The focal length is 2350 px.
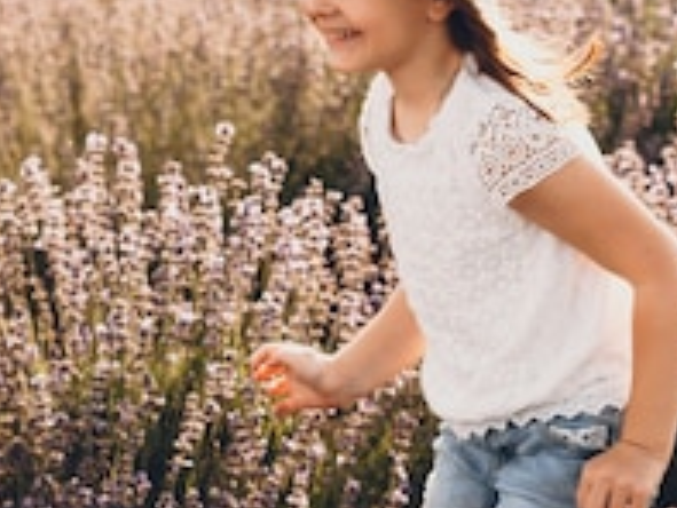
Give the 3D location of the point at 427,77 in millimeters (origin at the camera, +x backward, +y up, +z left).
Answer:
(-2723, 205, -104)

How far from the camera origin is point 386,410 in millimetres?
3136

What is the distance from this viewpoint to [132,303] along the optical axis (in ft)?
10.3

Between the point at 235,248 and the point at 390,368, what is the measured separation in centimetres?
35

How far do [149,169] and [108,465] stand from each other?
1.47 metres

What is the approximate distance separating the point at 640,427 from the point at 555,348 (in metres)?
0.16

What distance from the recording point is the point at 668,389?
2570 millimetres

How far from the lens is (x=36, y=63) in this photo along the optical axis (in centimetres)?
484

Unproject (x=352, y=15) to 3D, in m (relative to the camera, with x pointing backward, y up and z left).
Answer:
(-2.66, 0.27, -0.02)

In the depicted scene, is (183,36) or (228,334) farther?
(183,36)

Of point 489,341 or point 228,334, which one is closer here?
point 489,341

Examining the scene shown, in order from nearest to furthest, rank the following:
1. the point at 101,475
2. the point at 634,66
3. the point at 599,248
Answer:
the point at 599,248
the point at 101,475
the point at 634,66

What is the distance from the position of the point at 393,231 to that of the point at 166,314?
52 centimetres

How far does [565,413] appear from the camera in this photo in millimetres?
2681

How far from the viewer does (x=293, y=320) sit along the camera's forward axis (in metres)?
3.20

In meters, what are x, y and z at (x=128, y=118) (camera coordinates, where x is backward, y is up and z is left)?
(-4.57, 0.26, 0.40)

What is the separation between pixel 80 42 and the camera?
4747 millimetres

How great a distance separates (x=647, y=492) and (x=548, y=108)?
17.7 inches

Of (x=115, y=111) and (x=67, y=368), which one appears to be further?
(x=115, y=111)

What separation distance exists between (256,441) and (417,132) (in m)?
0.48

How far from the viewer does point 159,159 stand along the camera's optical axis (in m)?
4.52

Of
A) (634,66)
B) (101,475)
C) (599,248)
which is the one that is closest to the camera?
(599,248)

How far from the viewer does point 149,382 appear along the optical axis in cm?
316
